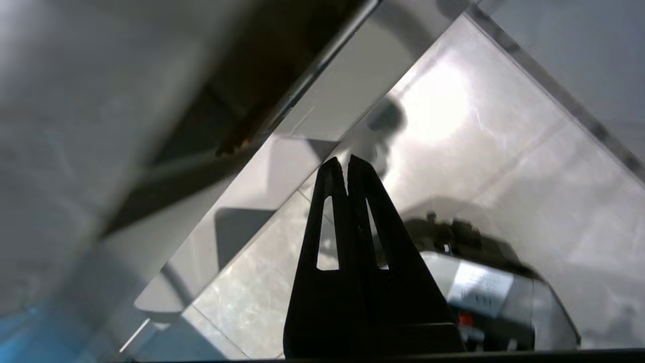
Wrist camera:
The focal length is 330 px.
Q: The point at [492, 45] — depth? No need to be exact.
A: around 74cm
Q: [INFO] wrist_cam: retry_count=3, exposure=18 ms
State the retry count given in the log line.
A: 3 retries
Q: How far is the point at [617, 180] from me, looking through this camera? No need to be exact.
A: around 76cm
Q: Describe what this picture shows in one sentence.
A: A gripper points out over a shiny, pale tiled floor, with a blurry grey surface on the left and a device bearing a white label at the lower right.
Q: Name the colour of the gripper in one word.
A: Black
Q: How far from the camera would you say the point at [387, 144] is? No need to be exact.
A: around 86cm
Q: How far does the tiled floor located at [453, 126] lie from the point of view of this shot? No need to be exact.
A: around 81cm
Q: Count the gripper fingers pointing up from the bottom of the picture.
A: There are two gripper fingers.
